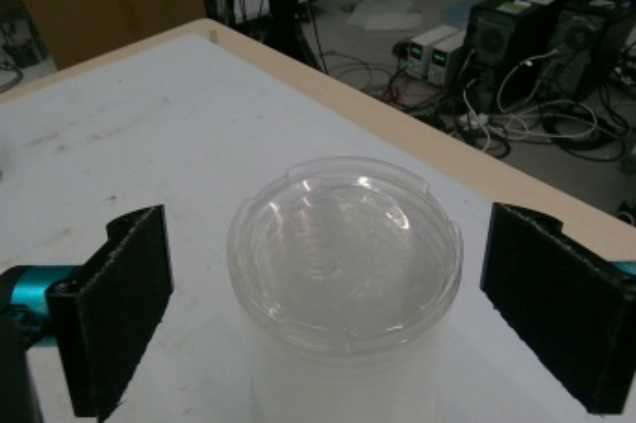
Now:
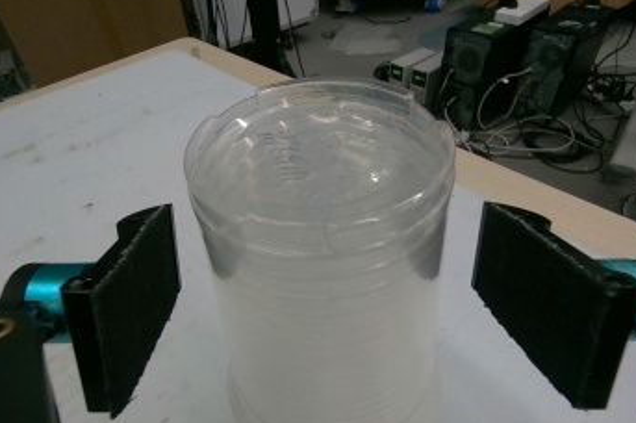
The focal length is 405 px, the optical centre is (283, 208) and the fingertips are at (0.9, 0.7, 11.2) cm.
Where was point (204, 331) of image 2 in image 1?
[224, 328]
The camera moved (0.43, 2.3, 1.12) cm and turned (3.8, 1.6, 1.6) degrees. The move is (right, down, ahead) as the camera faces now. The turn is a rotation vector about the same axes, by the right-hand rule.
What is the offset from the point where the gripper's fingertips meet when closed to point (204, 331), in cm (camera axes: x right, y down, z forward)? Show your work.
Match in image 1: (224, 328)
Lens distortion: small
Without the rotation = (224, 328) rotated by (-3.8, -1.6, -1.6) degrees = (215, 360)
Shift in y = 360 - 331 = 29 px
Pixels from centre = 360 - 208 = 152 px
Depth = (focal length * move down - pixels from centre * move ahead) / shift = (405 * 2.3 - 152 * 1.12) / 29 = (931.5 - 170.24) / 29 = 761.26 / 29 = 26.3 cm
Right of the camera = (x - centre x) * depth / focal length = (204 - 283) * 26.3 / 405 = -5.1 cm
Down from the camera = (y - centre y) * depth / focal length = (331 - 208) * 26.3 / 405 = 8.0 cm
From the fingertips = (right, down, depth) - fingertips = (-5.1, 8.0, 26.3) - (0.9, 0.7, 11.2) = (-6.0, 7.3, 15.1) cm
If I closed now, would that point be between the fingertips? no
